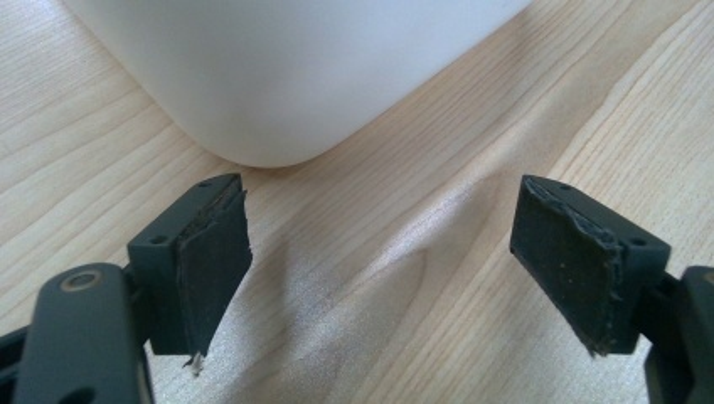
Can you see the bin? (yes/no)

Yes.

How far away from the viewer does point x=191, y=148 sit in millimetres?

Around 137 mm.

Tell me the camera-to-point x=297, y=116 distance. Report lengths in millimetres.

Close to 109 mm.

